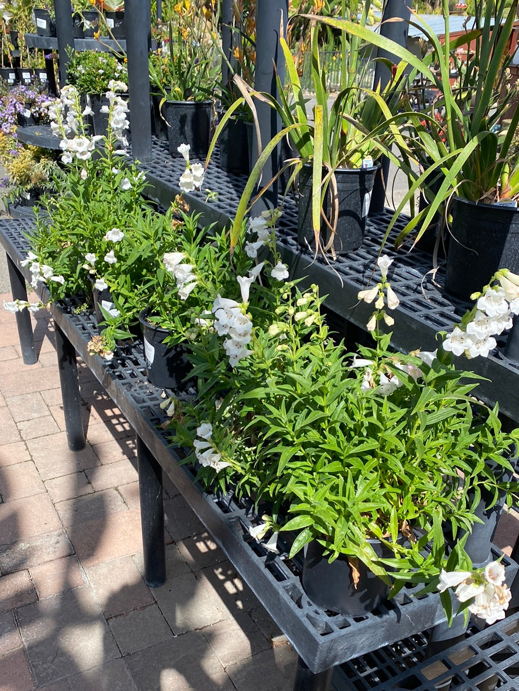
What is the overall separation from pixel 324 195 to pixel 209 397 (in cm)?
63

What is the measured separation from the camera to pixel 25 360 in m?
3.85

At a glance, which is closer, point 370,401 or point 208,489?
point 370,401

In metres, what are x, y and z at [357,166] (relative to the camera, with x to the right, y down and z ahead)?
(0.31, -0.56, 1.96)

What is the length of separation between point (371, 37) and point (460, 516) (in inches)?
45.0

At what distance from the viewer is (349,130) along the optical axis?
2018 millimetres

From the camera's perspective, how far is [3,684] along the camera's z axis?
6.66 ft

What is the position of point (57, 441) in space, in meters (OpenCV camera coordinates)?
(-1.03, 0.49, 3.19)

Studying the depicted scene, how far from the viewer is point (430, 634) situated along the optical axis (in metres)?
1.64

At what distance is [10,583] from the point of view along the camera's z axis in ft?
7.84

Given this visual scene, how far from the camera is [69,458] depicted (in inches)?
121

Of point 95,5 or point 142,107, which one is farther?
point 95,5

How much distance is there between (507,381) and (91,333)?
5.42 ft

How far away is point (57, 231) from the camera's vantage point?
2588mm

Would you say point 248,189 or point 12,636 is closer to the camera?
point 248,189

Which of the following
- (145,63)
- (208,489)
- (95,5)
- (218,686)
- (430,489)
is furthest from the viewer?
(95,5)

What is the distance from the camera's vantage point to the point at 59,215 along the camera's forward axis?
8.66 ft

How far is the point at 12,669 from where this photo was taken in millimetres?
2080

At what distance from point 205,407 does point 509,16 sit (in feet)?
3.94

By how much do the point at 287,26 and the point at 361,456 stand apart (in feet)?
4.80

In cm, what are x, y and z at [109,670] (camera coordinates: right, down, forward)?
(-50, 108, 208)

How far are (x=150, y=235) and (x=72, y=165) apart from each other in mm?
847

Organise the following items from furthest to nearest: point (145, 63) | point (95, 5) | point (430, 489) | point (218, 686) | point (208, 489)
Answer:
point (95, 5)
point (145, 63)
point (218, 686)
point (208, 489)
point (430, 489)
